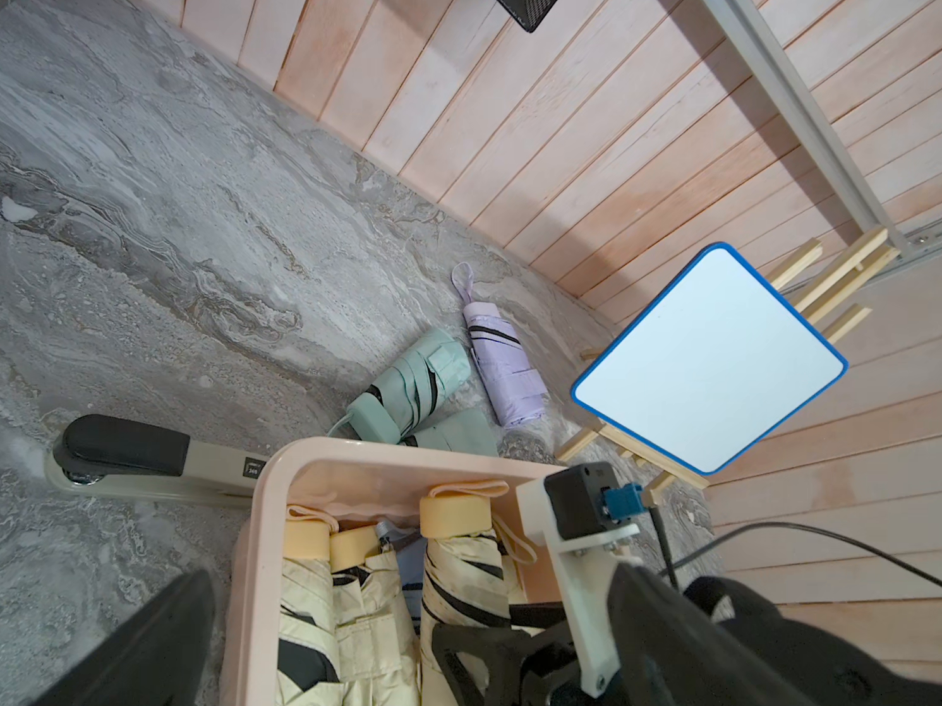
Tell me the along-axis distance from the gripper's tips to the lilac umbrella seen at x=505, y=370. Use cm. Format: JSON
Answer:
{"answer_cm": 38.2}
Could you work out how far sideways the hand needs to shift to line up with the pale pink storage box seen at x=270, y=482, in cm? Format: JSON Positive means right.
Answer:
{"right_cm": -6.7}
Tell me whether the black grip seen at x=124, y=455 sits left of the fingers. Format: JSON
Answer:
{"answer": true}
Which direction, left or right, aligns the end effector with the lilac umbrella seen at x=505, y=370? Format: JSON
Answer:
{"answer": "right"}
Euclidean distance, fingertips → the green umbrella seen at x=407, y=390, in cm? Format: JSON
Answer:
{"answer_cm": 32.1}
How far ahead along the tool axis is the black grip seen at x=124, y=455 from the TCP, in cm? Format: JSON
Answer:
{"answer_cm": 13.1}
